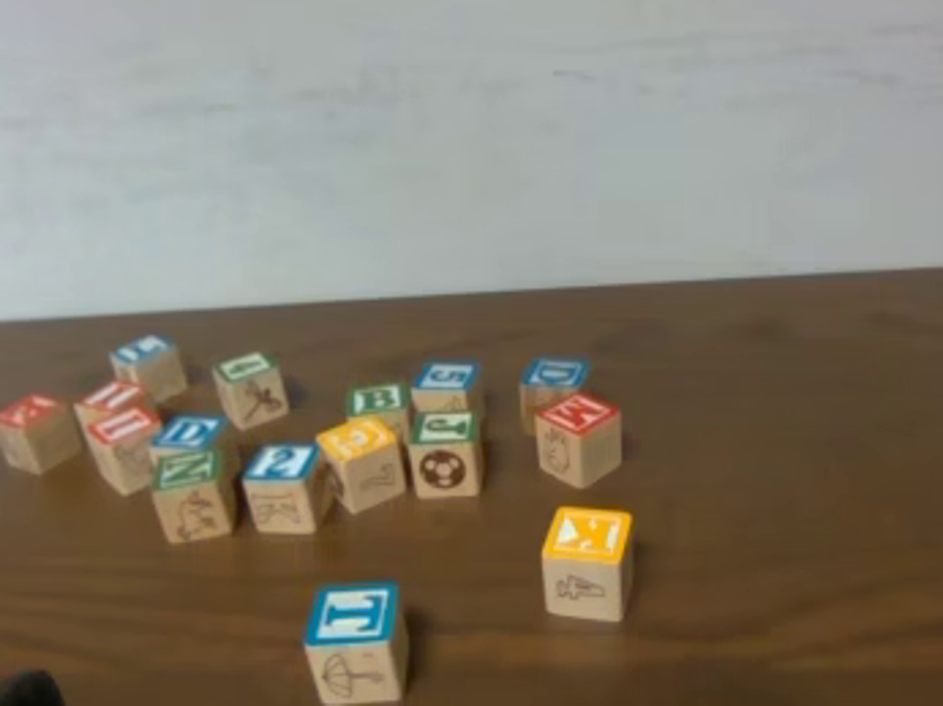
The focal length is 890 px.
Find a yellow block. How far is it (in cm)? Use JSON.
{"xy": [592, 532], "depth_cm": 33.5}
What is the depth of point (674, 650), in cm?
32.2
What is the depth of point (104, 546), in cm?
41.2
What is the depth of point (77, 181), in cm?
60.7
